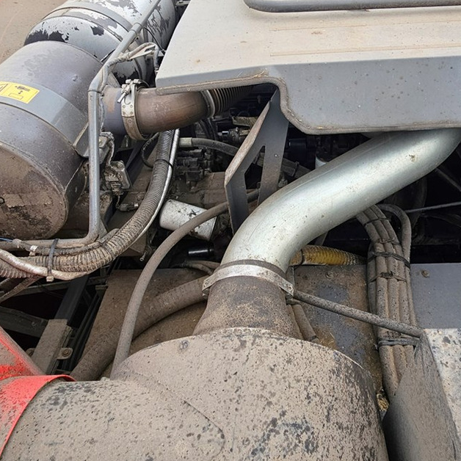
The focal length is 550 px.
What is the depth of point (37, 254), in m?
1.167
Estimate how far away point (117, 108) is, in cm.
123.2
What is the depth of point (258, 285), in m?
0.978
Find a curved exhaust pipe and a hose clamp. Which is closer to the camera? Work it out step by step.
Curved exhaust pipe: pixel (312, 221), depth ≈ 110.8 cm
Hose clamp: pixel (247, 273), depth ≈ 99.7 cm
Compare the depths: 99.7 < 110.8
Answer: hose clamp
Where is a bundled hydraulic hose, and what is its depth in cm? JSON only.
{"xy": [96, 249], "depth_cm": 116.8}
